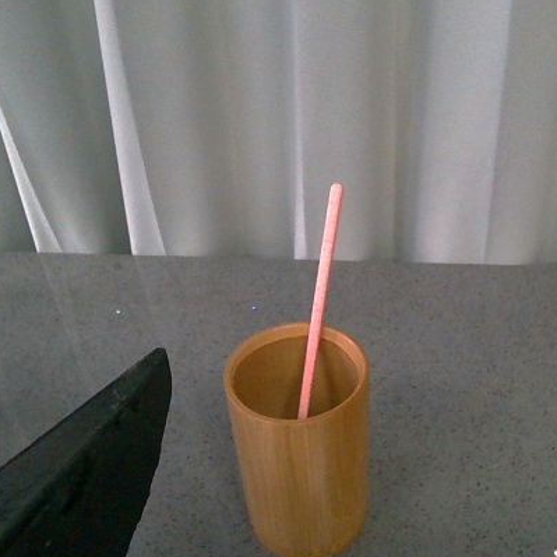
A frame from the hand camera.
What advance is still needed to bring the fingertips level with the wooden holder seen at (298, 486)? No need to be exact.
12 centimeters

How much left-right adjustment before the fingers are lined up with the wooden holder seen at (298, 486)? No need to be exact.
left: 3 centimeters

